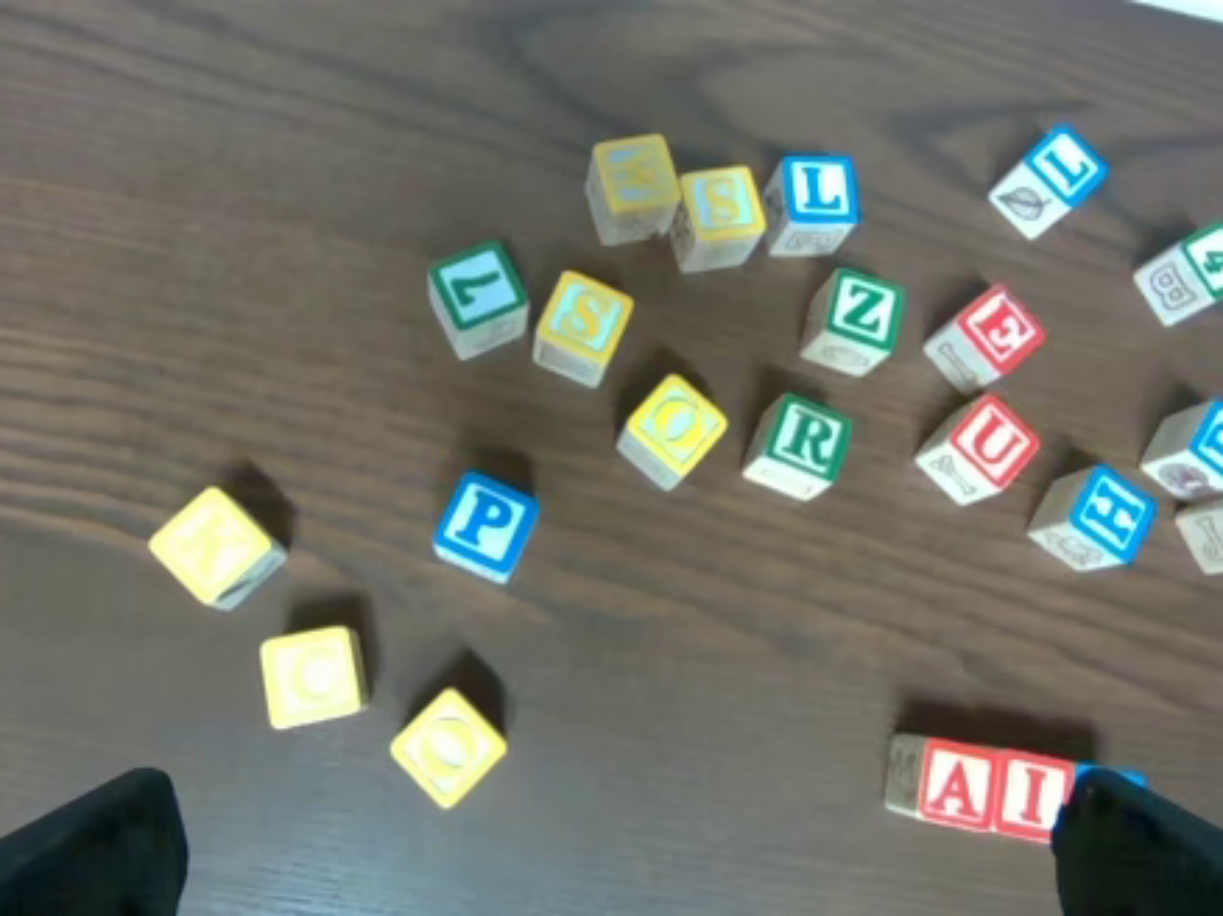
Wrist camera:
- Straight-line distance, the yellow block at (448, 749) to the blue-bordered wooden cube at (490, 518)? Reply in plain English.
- It's about 82 mm.
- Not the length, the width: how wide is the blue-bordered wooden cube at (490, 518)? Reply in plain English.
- I'd estimate 30 mm.
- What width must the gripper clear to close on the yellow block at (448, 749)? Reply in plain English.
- roughly 31 mm
